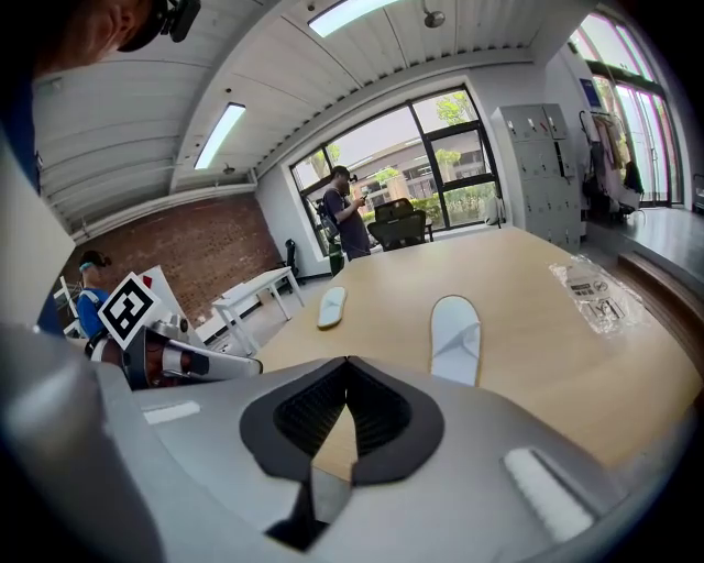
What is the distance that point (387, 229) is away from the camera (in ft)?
4.580

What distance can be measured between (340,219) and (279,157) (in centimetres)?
243.5

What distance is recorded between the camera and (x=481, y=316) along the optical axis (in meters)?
0.292

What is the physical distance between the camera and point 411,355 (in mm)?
282

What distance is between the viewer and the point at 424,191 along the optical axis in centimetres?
238.2

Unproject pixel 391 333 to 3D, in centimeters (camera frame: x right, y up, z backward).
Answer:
(9.2, -12.8, -35.7)

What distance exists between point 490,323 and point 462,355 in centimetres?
10.9

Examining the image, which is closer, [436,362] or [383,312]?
[436,362]

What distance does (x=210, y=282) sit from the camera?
8.278 ft

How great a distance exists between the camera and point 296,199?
3.141 meters

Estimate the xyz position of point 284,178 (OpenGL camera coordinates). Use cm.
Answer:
(-133.3, 199.9, -294.6)

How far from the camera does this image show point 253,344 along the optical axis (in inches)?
52.04

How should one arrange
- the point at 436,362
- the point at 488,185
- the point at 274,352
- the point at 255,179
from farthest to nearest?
the point at 255,179 → the point at 488,185 → the point at 274,352 → the point at 436,362

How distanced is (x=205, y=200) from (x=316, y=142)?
7.875 feet

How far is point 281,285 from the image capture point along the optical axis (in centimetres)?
372.7

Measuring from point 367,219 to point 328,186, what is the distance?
1007 millimetres

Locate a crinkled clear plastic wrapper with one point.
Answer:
(594, 291)

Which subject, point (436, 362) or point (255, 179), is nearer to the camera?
point (436, 362)
